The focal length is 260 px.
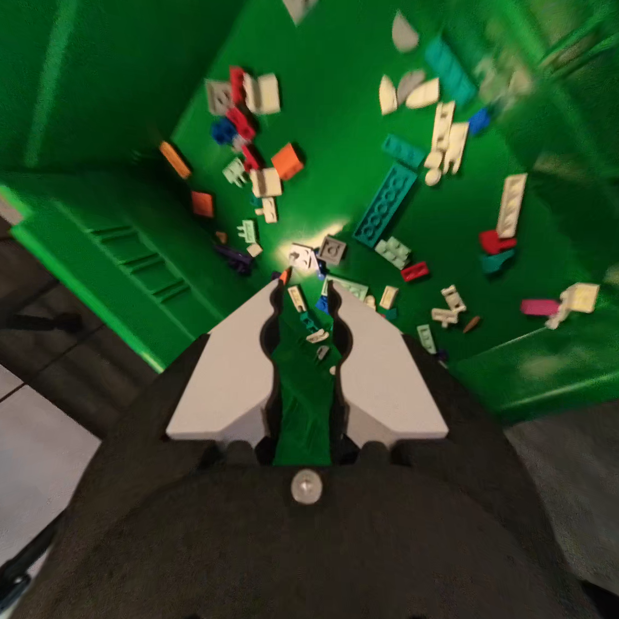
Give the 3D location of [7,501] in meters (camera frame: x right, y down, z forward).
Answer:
(-1.659, 1.056, 1.429)

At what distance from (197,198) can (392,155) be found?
0.458 feet

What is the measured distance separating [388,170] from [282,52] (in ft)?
0.292

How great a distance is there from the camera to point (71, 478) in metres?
1.634

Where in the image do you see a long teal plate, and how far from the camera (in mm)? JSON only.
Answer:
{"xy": [385, 204], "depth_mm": 160}

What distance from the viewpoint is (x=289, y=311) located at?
0.222 m

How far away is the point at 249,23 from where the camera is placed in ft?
0.480

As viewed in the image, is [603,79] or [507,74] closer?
[603,79]

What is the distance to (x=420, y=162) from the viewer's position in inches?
5.89

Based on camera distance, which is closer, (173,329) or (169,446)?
(169,446)

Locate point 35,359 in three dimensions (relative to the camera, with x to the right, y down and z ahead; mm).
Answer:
(-1794, 326, 1699)

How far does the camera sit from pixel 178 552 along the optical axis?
42 millimetres

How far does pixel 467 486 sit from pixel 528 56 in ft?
0.455

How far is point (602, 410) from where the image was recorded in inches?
32.75

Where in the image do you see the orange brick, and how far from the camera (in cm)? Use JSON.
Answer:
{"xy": [288, 161], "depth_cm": 16.4}

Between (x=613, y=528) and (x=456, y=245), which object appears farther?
(x=613, y=528)

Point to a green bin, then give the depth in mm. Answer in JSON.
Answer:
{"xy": [100, 261], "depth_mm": 145}

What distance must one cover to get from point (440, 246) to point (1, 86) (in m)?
0.225

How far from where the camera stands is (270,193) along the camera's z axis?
0.589 ft

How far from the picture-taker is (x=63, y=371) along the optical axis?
5.424 ft
